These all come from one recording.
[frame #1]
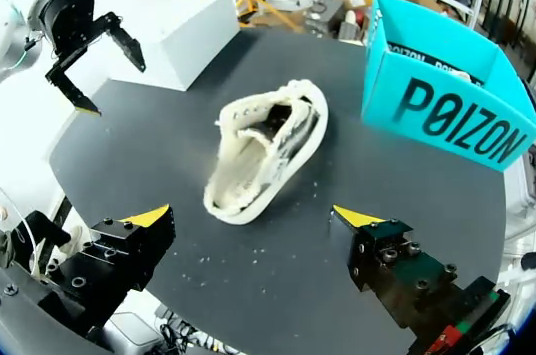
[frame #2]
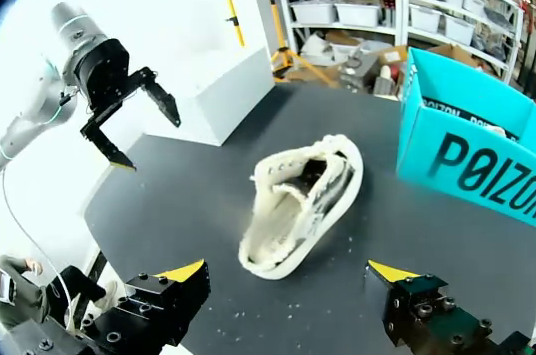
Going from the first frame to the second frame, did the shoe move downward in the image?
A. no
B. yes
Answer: B
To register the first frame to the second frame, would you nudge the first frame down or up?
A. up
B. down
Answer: B
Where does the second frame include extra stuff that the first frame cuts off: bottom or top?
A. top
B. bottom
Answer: A
